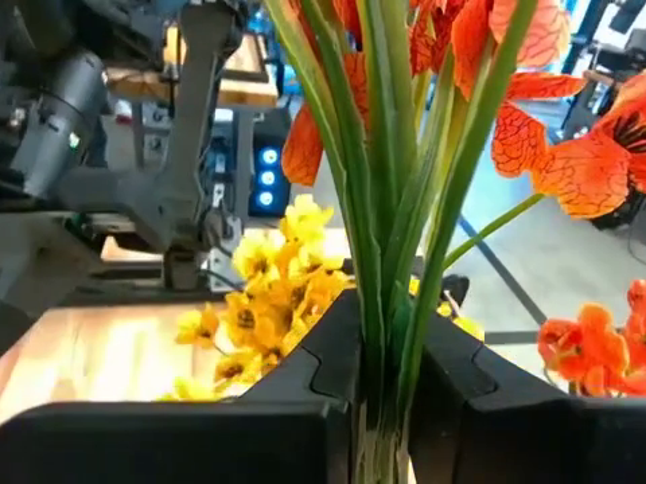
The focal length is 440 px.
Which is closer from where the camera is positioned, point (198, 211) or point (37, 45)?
point (37, 45)

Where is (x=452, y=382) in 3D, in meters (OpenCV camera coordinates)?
(0.019, 0.021, 0.064)

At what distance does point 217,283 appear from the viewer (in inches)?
24.06

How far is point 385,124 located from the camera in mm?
82

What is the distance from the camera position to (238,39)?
53.7 cm

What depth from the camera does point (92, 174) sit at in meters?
0.217

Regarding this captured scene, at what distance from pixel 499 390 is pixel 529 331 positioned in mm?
2065

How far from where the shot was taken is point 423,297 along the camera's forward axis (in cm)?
8.0

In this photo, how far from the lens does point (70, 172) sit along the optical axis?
0.720ft

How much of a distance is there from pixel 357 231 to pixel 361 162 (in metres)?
0.014

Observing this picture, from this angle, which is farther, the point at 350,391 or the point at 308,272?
the point at 308,272

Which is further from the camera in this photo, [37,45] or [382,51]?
[37,45]

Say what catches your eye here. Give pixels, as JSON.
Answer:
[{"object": "blossoms", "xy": [614, 135]}]

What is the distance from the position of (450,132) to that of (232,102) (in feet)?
4.814

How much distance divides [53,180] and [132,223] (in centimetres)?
5.7

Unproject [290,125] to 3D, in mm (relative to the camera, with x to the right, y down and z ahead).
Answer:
(-162, -583, 2194)

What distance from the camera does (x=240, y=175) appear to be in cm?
159.5

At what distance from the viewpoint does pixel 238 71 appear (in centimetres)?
159.8
